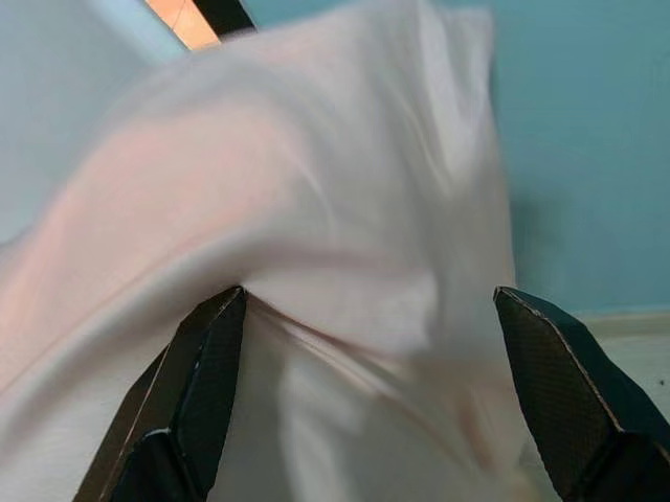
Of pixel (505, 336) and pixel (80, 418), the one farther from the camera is pixel (505, 336).
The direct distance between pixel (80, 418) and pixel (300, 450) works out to 0.050m.
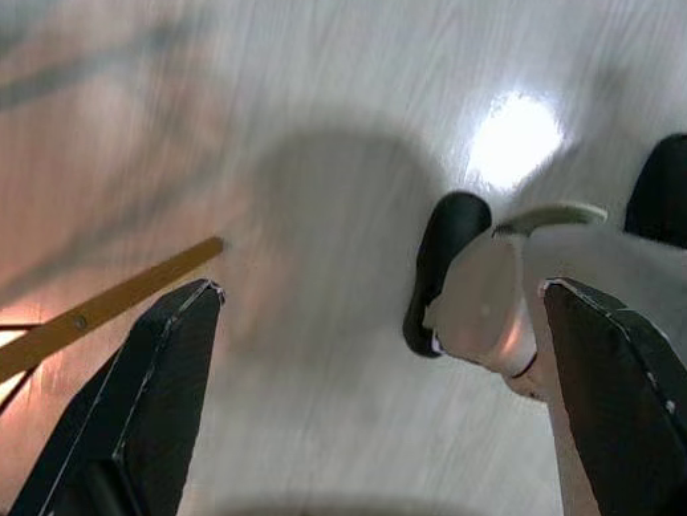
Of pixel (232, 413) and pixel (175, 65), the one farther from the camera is pixel (232, 413).
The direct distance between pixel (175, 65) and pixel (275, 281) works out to 0.274m.
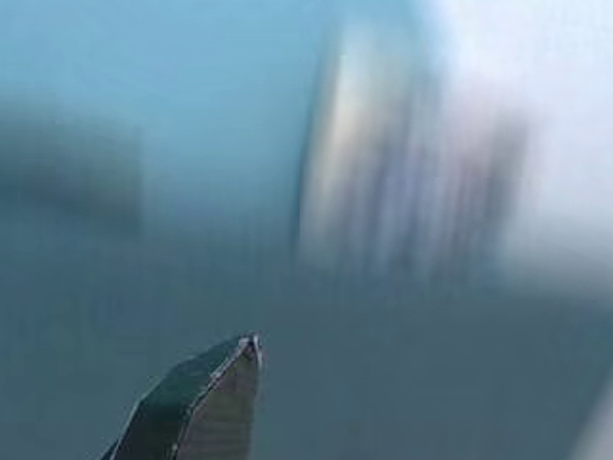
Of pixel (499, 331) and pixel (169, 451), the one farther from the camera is pixel (499, 331).
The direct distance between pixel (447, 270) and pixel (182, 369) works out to 0.681m.
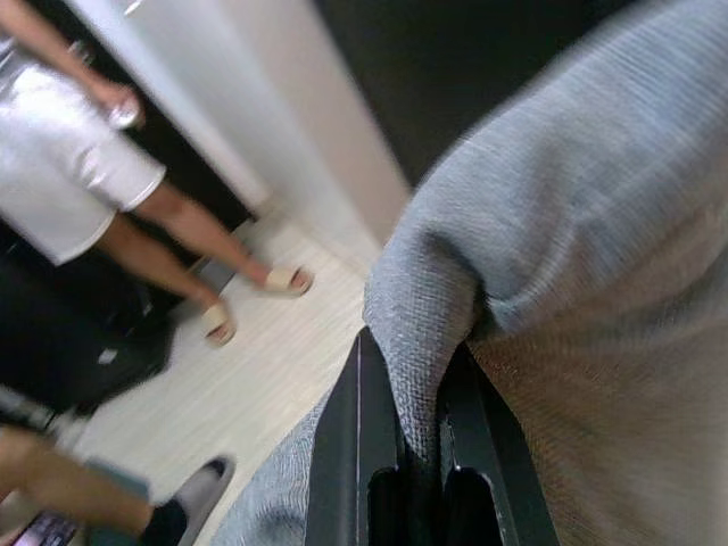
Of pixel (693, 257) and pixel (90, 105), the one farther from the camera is pixel (90, 105).
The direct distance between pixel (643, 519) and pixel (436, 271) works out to 0.085m.
